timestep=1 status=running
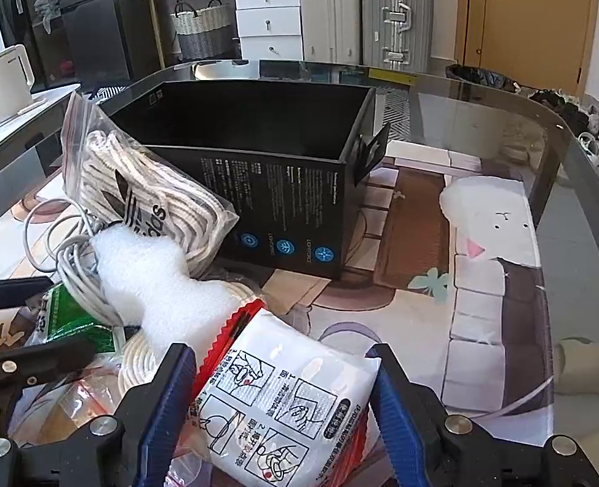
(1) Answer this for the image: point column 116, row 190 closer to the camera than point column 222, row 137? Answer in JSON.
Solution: {"estimate": true}
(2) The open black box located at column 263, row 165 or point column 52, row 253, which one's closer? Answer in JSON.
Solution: {"estimate": "open black box located at column 263, row 165"}
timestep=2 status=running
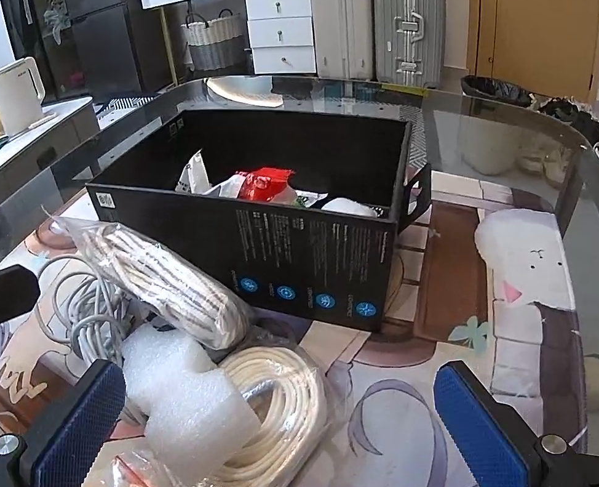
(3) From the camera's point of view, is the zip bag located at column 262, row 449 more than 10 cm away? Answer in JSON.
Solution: {"estimate": true}
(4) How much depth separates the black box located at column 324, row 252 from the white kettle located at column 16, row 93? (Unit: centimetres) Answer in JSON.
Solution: {"estimate_cm": 66.6}
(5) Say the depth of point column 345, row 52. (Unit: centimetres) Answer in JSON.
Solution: {"estimate_cm": 173.6}
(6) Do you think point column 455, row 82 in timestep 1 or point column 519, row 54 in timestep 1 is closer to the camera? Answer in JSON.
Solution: {"estimate": "point column 455, row 82 in timestep 1"}
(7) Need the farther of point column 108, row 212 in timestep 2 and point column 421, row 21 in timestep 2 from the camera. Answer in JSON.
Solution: {"estimate": "point column 421, row 21 in timestep 2"}
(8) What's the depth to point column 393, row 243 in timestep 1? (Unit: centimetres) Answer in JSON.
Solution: {"estimate_cm": 23.5}
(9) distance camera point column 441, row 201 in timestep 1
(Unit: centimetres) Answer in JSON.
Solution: {"estimate_cm": 27.1}
